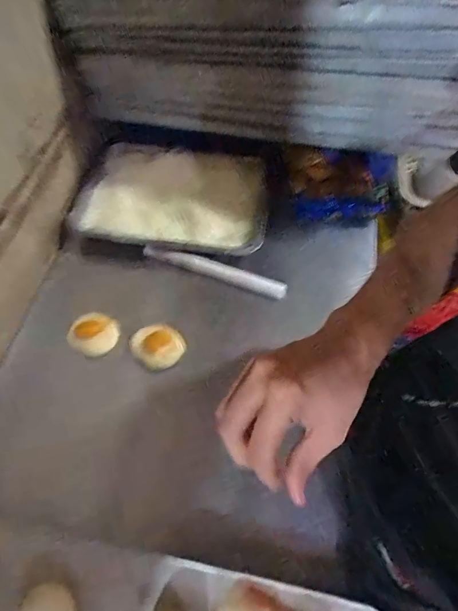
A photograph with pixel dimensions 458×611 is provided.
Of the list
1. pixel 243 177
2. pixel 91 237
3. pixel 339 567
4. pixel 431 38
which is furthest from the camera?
pixel 243 177

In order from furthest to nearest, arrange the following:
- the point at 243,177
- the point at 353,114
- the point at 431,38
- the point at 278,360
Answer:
the point at 243,177
the point at 353,114
the point at 431,38
the point at 278,360

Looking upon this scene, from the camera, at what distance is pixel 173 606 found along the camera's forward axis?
46.5 cm

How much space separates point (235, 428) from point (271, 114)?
0.651m

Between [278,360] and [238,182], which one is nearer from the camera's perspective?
[278,360]

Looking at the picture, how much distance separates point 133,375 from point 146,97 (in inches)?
20.66

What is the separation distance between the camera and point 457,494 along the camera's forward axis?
0.303m

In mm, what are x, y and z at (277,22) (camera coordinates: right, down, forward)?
(72, -419, 618)

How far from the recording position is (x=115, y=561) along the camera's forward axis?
47.9cm

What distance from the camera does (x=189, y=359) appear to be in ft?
2.086

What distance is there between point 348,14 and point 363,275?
38.5 cm

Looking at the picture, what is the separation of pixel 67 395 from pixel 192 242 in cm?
31.4

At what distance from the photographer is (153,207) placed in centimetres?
78.5

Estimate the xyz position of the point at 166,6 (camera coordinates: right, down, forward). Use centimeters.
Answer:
(-8.8, -42.5, 59.3)

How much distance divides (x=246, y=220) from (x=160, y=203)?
0.548 feet

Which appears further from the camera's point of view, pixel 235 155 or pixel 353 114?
pixel 235 155

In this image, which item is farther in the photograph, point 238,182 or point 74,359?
point 238,182

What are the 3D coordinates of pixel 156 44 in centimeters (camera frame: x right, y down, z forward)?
(-11.1, -39.5, 63.4)

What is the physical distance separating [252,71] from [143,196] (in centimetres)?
28.2

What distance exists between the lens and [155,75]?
0.714 m

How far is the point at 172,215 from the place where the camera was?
783 millimetres

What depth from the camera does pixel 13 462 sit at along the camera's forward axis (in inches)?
22.90

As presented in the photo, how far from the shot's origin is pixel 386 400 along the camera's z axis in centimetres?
39.1
